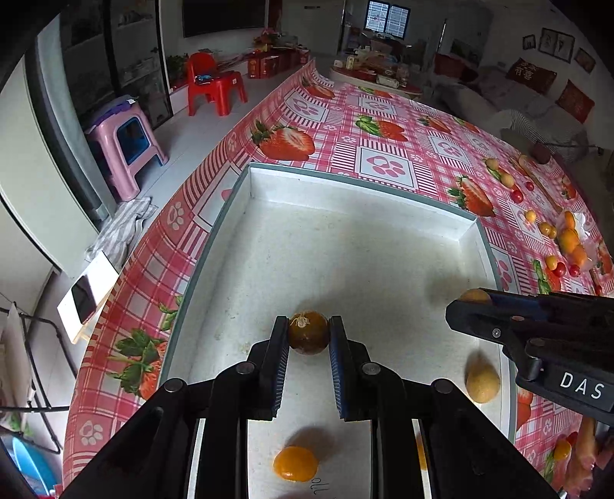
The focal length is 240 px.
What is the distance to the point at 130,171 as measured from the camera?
0.875 meters

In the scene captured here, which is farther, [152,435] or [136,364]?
[136,364]

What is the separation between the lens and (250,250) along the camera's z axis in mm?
168

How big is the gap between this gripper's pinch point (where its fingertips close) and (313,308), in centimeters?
2.0

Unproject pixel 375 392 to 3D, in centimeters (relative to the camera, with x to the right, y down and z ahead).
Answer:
(2.2, 4.3, 6.8)

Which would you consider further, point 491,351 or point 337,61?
point 337,61

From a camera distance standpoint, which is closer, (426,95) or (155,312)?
(155,312)

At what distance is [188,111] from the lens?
1469 mm

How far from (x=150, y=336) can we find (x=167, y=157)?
145.0cm

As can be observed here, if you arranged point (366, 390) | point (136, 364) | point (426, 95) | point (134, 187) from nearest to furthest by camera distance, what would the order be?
1. point (366, 390)
2. point (136, 364)
3. point (134, 187)
4. point (426, 95)

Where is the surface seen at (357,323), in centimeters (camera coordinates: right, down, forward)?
(3.1, 3.9, 14.6)

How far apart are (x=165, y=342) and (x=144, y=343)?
1.4cm

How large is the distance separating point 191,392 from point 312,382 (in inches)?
2.93

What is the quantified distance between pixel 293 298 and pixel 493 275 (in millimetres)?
157

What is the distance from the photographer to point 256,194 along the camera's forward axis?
191mm

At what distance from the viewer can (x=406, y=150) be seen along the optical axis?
0.950 ft

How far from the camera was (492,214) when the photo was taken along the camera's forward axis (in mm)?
238

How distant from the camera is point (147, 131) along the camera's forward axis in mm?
897

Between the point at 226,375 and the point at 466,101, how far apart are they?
8.583 feet

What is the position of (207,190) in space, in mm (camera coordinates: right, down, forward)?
(-79, -56, 166)

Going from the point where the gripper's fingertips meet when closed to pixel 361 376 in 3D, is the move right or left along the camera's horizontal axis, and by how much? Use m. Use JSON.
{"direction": "right", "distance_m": 0.018}

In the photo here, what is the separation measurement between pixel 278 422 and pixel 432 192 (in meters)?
0.268

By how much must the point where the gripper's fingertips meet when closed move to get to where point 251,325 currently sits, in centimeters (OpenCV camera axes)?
(-3.5, 0.4, 0.8)

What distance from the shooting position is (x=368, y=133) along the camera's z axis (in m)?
0.304

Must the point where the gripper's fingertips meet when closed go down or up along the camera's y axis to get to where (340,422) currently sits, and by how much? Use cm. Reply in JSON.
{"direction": "down", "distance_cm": 5.5}

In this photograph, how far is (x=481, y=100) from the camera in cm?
133.4

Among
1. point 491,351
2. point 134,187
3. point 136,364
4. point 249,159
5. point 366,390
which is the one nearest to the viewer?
point 366,390
